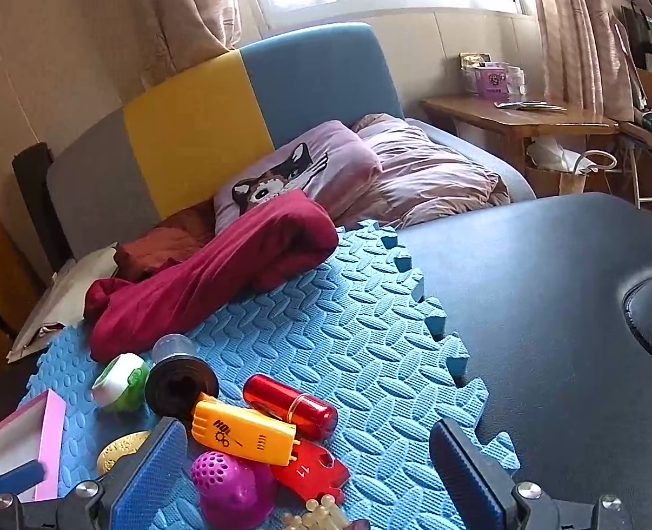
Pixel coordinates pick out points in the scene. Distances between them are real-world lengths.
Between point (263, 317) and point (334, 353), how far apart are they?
0.09 m

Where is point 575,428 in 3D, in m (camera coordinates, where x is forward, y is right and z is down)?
(0.154, 0.169, 0.097)

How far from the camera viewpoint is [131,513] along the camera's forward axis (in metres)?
0.06

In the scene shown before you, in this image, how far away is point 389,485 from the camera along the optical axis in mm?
162

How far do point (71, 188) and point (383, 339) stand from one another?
1.08m

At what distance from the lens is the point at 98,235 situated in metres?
0.89

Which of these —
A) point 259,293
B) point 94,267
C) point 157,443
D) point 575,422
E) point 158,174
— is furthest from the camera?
point 158,174

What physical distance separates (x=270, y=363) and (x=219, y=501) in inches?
5.14

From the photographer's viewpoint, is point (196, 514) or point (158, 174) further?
point (158, 174)

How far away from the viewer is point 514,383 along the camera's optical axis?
0.20m

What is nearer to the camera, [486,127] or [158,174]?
[486,127]

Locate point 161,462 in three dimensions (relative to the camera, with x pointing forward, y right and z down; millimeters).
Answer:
(79, -51, 59)

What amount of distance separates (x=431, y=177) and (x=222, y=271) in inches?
13.88

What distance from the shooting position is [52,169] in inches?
32.11

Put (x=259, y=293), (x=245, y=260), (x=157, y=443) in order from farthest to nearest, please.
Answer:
(x=259, y=293) > (x=245, y=260) > (x=157, y=443)

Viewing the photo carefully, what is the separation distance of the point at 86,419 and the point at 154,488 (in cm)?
28.6

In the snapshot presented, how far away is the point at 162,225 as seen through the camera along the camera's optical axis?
813 millimetres

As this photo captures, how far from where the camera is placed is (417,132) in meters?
0.66

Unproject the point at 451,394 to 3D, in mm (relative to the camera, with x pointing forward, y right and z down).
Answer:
(204, 88, 85)

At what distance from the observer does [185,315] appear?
32.2cm

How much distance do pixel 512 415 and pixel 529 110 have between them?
100.4 cm

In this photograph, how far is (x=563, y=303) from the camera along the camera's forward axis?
24.4 cm

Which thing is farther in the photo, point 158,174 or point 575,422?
point 158,174
